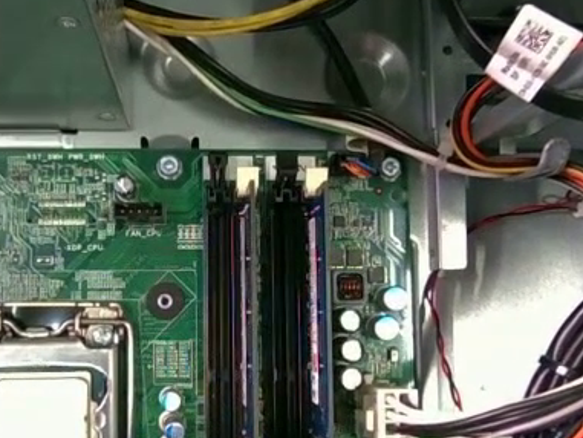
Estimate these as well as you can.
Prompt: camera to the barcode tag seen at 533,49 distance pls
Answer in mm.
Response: 140 millimetres

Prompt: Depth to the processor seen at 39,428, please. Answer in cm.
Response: 17.2 centimetres

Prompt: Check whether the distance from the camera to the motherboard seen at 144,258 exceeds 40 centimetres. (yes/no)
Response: no

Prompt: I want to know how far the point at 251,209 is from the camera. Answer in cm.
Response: 18.7 centimetres

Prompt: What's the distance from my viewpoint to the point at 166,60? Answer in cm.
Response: 21.2 centimetres

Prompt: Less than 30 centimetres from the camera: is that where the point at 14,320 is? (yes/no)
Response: yes

